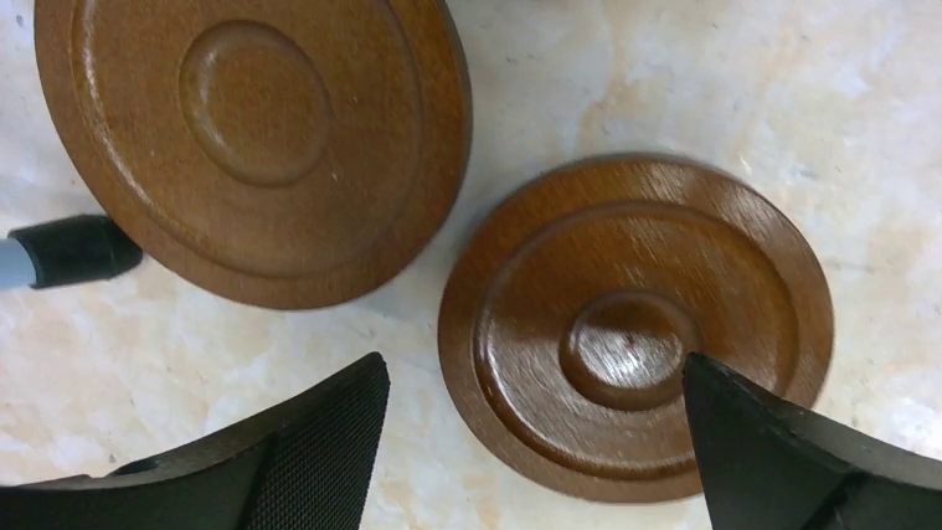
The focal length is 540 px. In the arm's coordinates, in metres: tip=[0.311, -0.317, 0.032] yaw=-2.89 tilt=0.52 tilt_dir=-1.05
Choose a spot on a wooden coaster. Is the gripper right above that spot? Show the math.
Wooden coaster: pixel (637, 263)
Where the gripper would land: (539, 354)
Offset right in the image ≈ 0.026 m
Offset up in the image ≈ 0.028 m
Image right, in the arm's axes = (cos(yaw), sin(yaw)) = (cos(-2.89), sin(-2.89)) = (-0.969, -0.249)
Image up, in the arm's axes = (-sin(yaw), cos(yaw)) = (0.249, -0.969)
Move = offset right · image right + offset up · image up = 0.026 · (-0.969, -0.249) + 0.028 · (0.249, -0.969) = (-0.018, -0.034) m
Target = tip + move = (0.311, -0.317) + (-0.018, -0.034) = (0.293, -0.351) m
Length of the move = √((-0.018)² + (-0.034)²) = 0.038 m
Lined up (within 0.02 m)? 0.038 ≥ 0.02, so no
